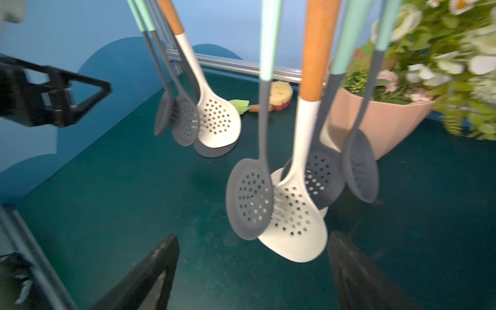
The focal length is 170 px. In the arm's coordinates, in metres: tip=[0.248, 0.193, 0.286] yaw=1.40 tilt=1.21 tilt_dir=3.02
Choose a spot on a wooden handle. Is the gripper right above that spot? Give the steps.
Wooden handle: pixel (316, 57)
Where the gripper would land: (271, 293)
Gap right in the image ≈ 0.047 m
Gap up in the image ≈ 0.094 m
Image right, in the arm's axes = (cos(yaw), sin(yaw)) = (cos(1.40), sin(1.40)) = (0.170, 0.985)
Image up, in the arm's axes = (-sin(yaw), cos(yaw)) = (-0.985, 0.170)
Move = gap right · image right + gap up · image up = 0.047 · (0.170, 0.985) + 0.094 · (-0.985, 0.170) = (-0.085, 0.062) m
Goal = tip + move = (0.248, 0.193) + (-0.085, 0.062) = (0.163, 0.255) m
Distance to move = √((-0.085)² + 0.062²) = 0.105 m
Lined up (within 0.02 m)? 0.105 ≥ 0.02, so no
